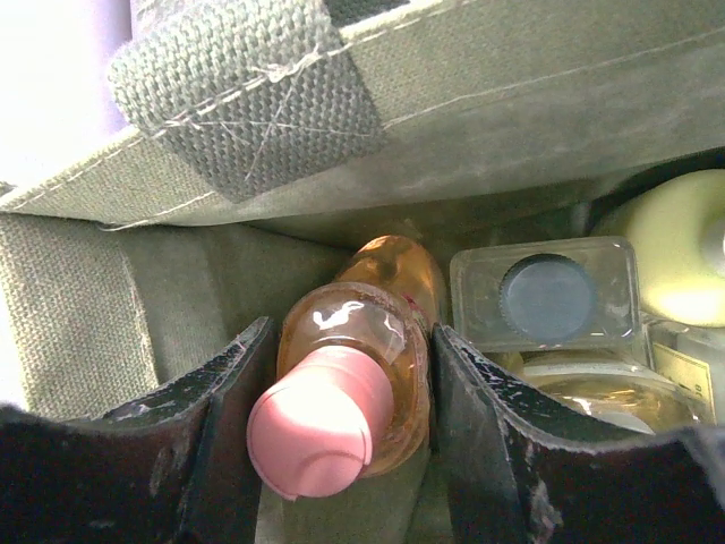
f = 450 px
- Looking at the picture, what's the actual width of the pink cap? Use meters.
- ~0.025 m
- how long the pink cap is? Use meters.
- ~0.036 m
